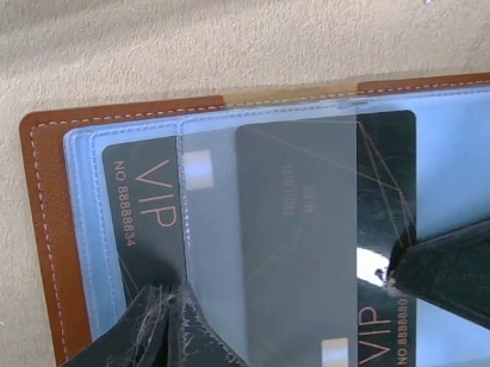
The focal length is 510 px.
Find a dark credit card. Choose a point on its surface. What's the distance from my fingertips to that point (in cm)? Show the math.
Where the fingertips would meet: at (169, 296), depth ≈ 14.8 cm
Dark credit card: at (327, 168), depth ≈ 15.1 cm
Ahead = object depth − fingertip depth = 15.1 − 14.8 = 0.3 cm
Right of the fingertips ≈ 4.6 cm
Down from the fingertips ≈ -3.7 cm
Total distance = √(ahead² + right² + down²) = √(0.3² + 4.6² + (-3.7)²) = 5.9 cm
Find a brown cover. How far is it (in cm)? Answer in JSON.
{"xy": [45, 126], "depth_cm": 14.5}
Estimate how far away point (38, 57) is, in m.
0.143
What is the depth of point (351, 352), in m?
0.164
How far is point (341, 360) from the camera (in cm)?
16.4
